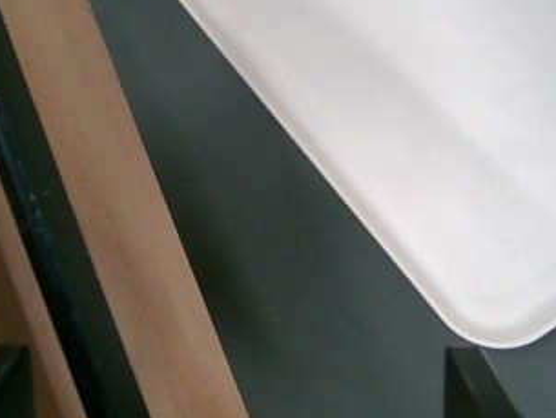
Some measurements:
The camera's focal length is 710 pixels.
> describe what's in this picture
A pale tray-like object with a rounded corner sits on a dark grey surface, with wooden strips along the left and dark gripper tips at the bottom edge.
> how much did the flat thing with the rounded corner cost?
can't tell from the photo
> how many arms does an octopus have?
eight
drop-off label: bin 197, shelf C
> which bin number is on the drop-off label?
The label says bin 197.
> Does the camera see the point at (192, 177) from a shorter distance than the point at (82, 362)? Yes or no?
no
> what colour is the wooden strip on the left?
light brown
